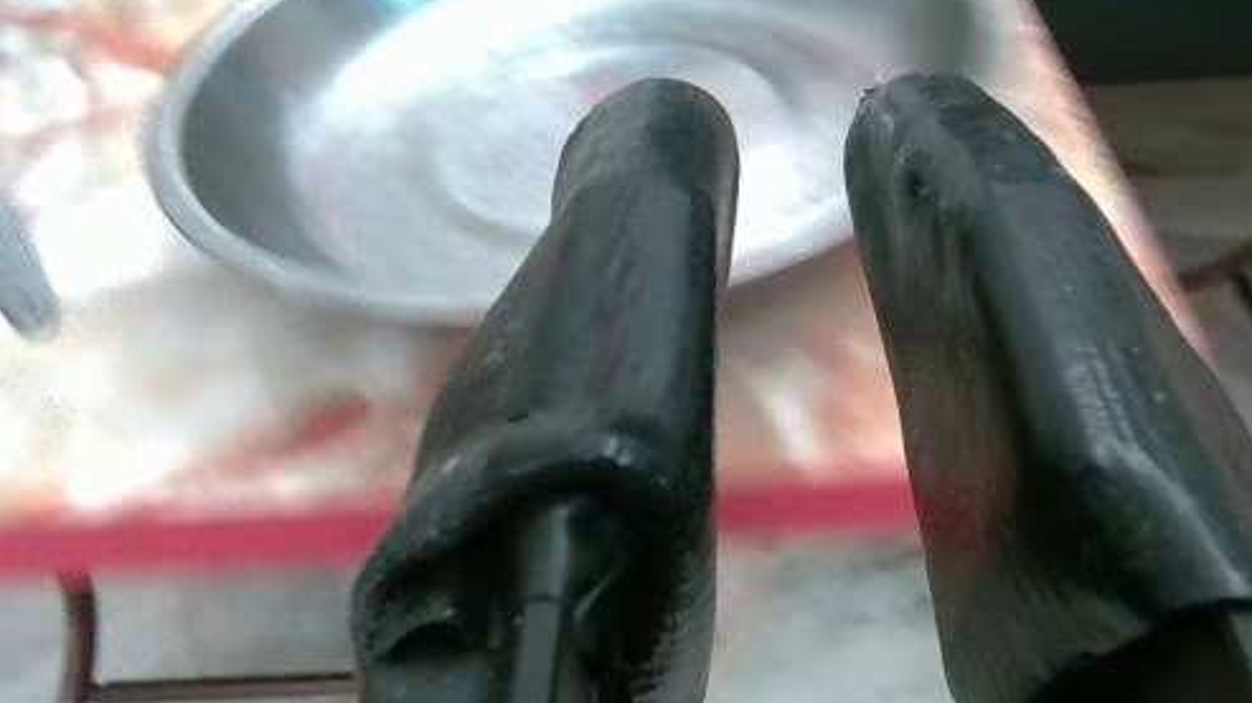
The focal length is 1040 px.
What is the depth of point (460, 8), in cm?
30.1
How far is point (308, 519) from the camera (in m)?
0.184
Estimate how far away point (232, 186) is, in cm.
23.1
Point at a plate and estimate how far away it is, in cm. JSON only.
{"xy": [572, 77], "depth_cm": 27.5}
